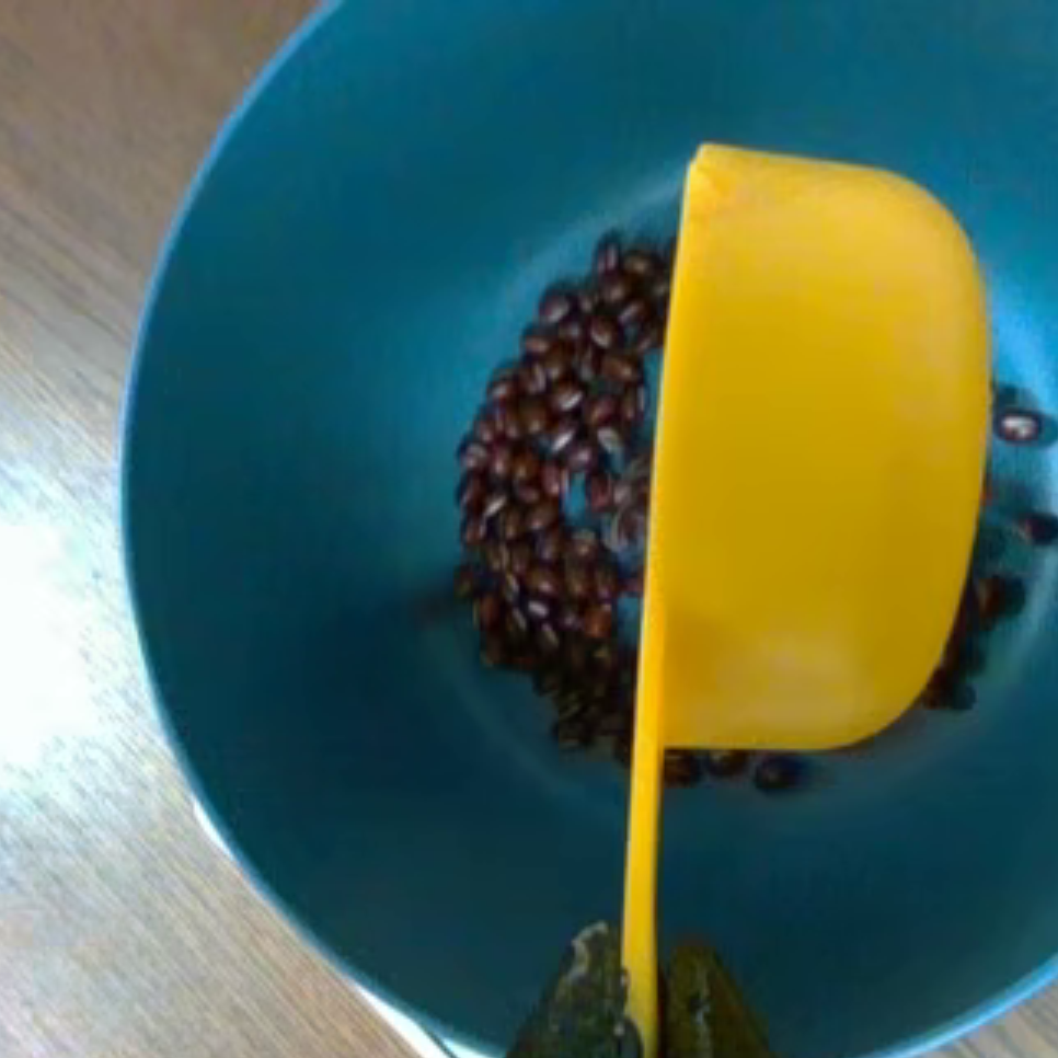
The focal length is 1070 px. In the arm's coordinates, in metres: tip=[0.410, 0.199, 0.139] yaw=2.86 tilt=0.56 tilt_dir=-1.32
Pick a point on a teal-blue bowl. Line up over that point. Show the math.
Teal-blue bowl: pixel (455, 133)
Where the gripper would land: (831, 804)
Error right in the picture ~ -0.060 m
Error up in the picture ~ 0.118 m
Picture right, in the arm's axes = (cos(yaw), sin(yaw)) = (cos(2.86), sin(2.86)) = (-0.961, 0.278)
Picture up, in the arm's axes = (-sin(yaw), cos(yaw)) = (-0.278, -0.961)
Move = error right * picture right + error up * picture up = -0.060 * (-0.961, 0.278) + 0.118 * (-0.278, -0.961) = (0.025, -0.130) m
New position = tip + move = (0.410, 0.199) + (0.025, -0.130) = (0.435, 0.069) m
Length of the move = sqrt(0.025**2 + (-0.130)**2) = 0.132 m
Lined up before the move (within 0.02 m)? 0.132 >= 0.02, so no
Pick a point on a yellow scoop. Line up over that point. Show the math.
Yellow scoop: pixel (829, 356)
Where the gripper would land: (831, 804)
Error right in the picture ~ 0.013 m
Error up in the picture ~ 0.059 m
Picture right, in the arm's axes = (cos(yaw), sin(yaw)) = (cos(2.86), sin(2.86)) = (-0.961, 0.278)
Picture up, in the arm's axes = (-sin(yaw), cos(yaw)) = (-0.278, -0.961)
Move = error right * picture right + error up * picture up = 0.013 * (-0.961, 0.278) + 0.059 * (-0.278, -0.961) = (-0.029, -0.053) m
New position = tip + move = (0.410, 0.199) + (-0.029, -0.053) = (0.381, 0.146) m
Length of the move = sqrt((-0.029)**2 + (-0.053)**2) = 0.060 m
Lined up before the move (within 0.02 m)? 0.060 >= 0.02, so no
